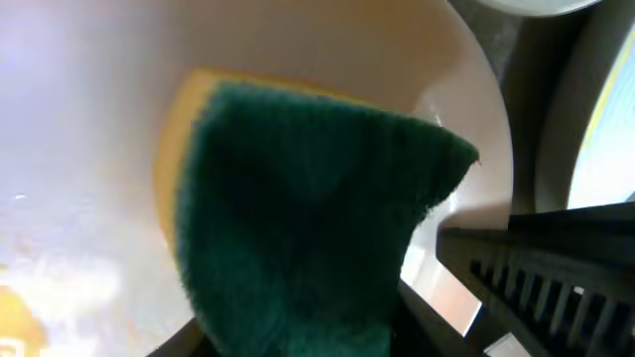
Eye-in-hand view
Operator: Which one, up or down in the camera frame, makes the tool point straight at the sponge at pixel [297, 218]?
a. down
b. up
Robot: b.
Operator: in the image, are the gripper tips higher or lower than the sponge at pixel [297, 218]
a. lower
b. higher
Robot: a.
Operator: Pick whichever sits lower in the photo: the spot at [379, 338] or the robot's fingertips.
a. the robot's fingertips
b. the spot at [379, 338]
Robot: b.
